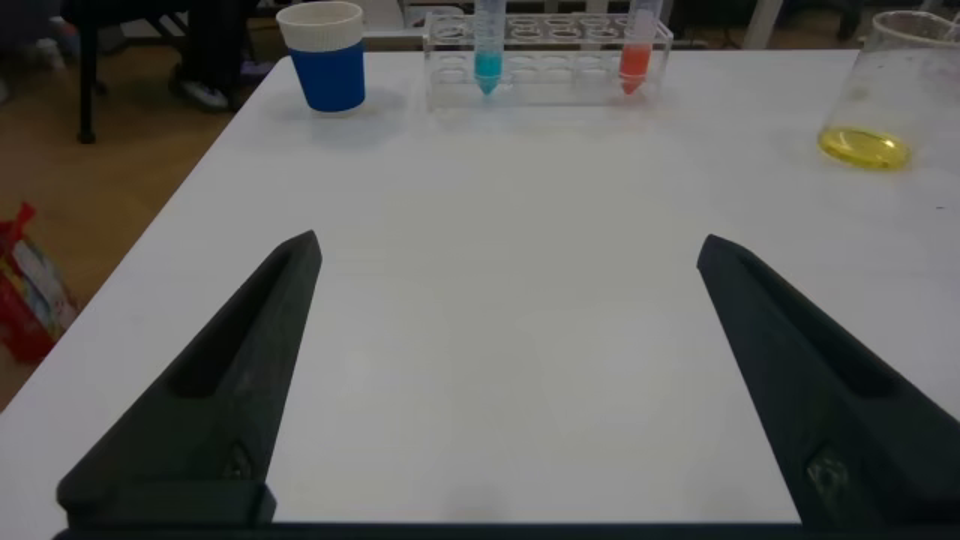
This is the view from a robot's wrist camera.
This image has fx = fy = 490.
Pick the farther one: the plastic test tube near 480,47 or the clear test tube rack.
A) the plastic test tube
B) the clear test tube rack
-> B) the clear test tube rack
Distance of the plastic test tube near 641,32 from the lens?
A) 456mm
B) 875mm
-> A) 456mm
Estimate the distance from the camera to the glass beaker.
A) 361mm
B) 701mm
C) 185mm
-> A) 361mm
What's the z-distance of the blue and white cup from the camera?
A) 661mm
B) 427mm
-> B) 427mm
